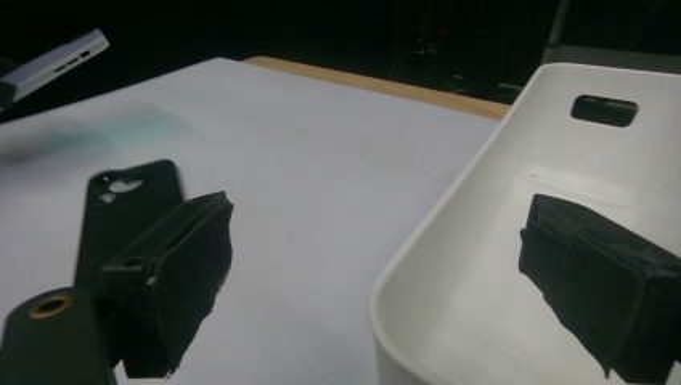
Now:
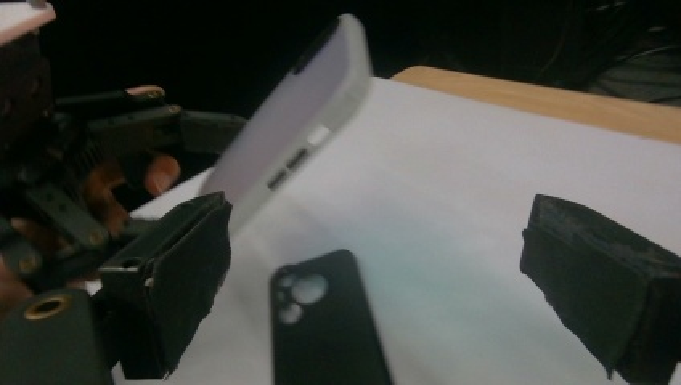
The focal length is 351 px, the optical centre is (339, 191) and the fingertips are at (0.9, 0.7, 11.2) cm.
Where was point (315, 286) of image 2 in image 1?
[132, 182]
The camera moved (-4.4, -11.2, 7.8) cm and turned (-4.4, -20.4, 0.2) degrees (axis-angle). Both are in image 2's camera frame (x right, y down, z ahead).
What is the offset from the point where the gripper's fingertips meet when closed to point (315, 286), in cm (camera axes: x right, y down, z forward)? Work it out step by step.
Match in image 1: (132, 182)
Lens distortion: small
Without the rotation = (132, 182) rotated by (4.4, 20.4, -0.2) degrees = (276, 158)
Parallax in y = 158 - 286 = -128 px
Pixels from centre = 158 - 191 = -33 px
Depth = (focal length * move down - pixels from centre * move ahead) / parallax = (351 * (-11.2) - (-33) * 7.8) / (-128) = (-3931.2 - (-257.4)) / (-128) = -3673.8 / (-128) = 28.7 cm
Right of the camera = (x - centre x) * depth / focal length = (315 - 339) * 28.7 / 351 = -2.0 cm
Down from the camera = (y - centre y) * depth / focal length = (286 - 191) * 28.7 / 351 = 7.8 cm
Offset = (right, down, depth) - fingertips = (-2.0, 7.8, 28.7) - (0.9, 0.7, 11.2) = (-2.9, 7.1, 17.5) cm
Would the fingertips close on that exact spot? no
